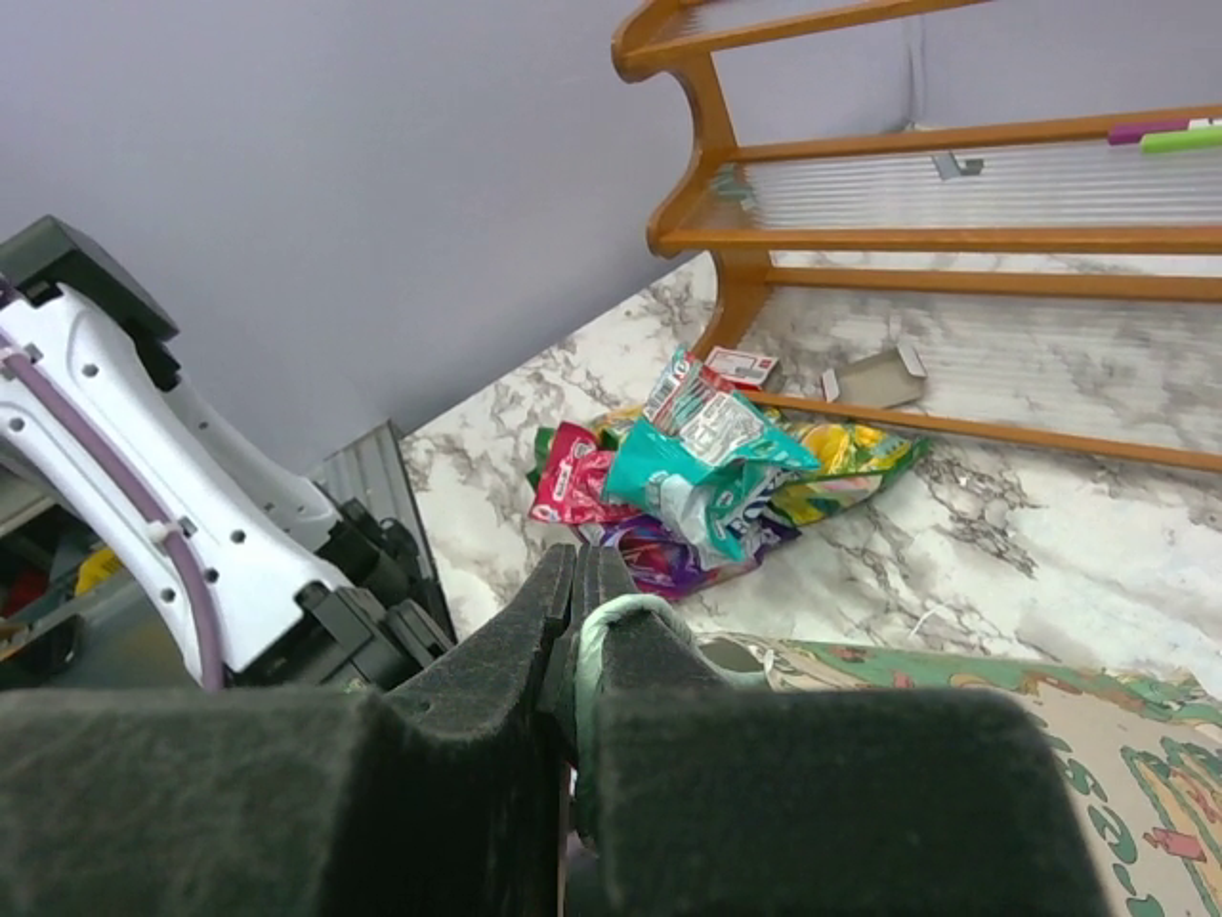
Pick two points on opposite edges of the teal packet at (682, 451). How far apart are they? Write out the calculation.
Actual size ~ 11.2 cm
Edge pixels: (638, 419), (763, 511)
Apparent size = sqrt((763 - 638)**2 + (511 - 419)**2) = 155 px
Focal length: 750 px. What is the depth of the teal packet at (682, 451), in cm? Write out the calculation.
Depth = focal length * actual size / apparent size = 750 * 11.2 / 155 = 54.2 cm
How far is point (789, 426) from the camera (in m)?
0.57
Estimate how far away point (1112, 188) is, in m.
0.47
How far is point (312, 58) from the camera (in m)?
0.67
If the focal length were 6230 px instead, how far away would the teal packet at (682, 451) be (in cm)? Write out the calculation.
Depth = focal length * actual size / apparent size = 6230 * 11.2 / 155 = 450.2 cm
